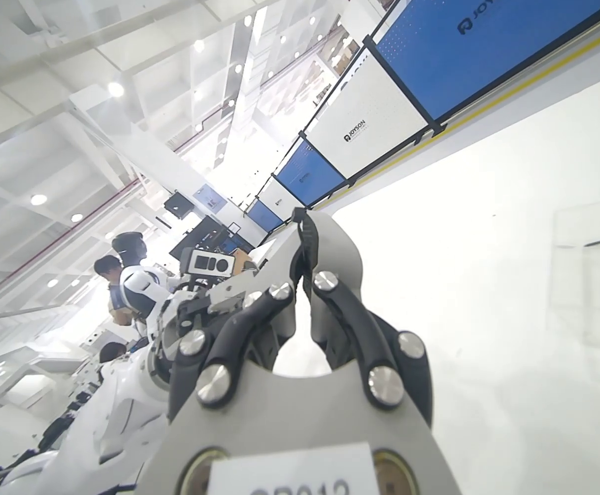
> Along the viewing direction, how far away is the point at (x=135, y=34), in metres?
approximately 3.932 m
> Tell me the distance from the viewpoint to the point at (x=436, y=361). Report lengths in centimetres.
approximately 22.2 cm
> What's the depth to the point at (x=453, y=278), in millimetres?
approximately 264 mm
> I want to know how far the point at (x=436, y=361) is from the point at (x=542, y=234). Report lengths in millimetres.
approximately 163 mm
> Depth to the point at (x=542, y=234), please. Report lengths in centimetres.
approximately 21.3 cm
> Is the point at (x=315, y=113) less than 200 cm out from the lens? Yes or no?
no
